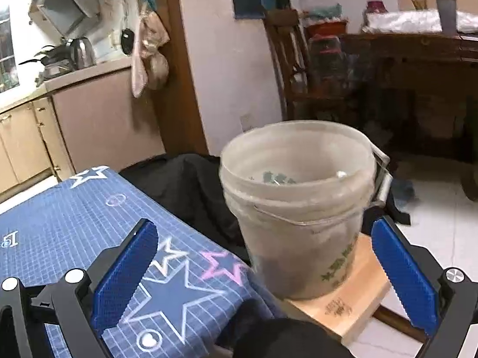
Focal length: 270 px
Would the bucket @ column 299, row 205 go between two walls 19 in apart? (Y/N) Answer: Y.
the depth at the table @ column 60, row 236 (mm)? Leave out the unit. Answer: 338
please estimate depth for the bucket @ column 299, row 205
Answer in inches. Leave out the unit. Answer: 12.7
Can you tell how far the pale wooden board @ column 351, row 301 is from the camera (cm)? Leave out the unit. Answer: 40.5
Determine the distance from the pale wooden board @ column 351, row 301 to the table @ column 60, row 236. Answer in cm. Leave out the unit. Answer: 52.8
